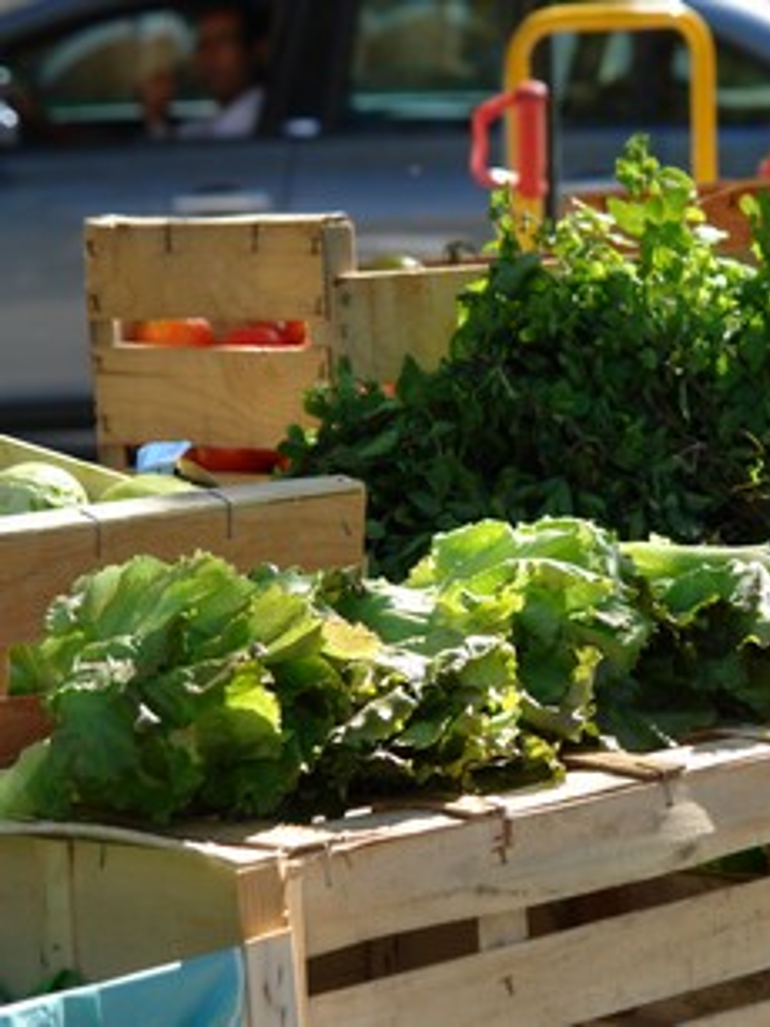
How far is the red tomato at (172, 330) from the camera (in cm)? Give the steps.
Opposite edges: (129, 332), (214, 332)
Actual size ≈ 14.4 cm
Apparent size = 214 - 129 = 85 px
Focal length ≈ 5030 px
Distance from the camera = focal length · actual size / apparent size = 5030 · 14.4 / 85 = 852.1 cm
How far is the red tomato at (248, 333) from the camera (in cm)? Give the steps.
Opposite edges: (220, 338), (283, 338)
Actual size ≈ 10.6 cm
Apparent size = 283 - 220 = 63 px
Distance from the camera = focal length · actual size / apparent size = 5030 · 10.6 / 63 = 846.3 cm
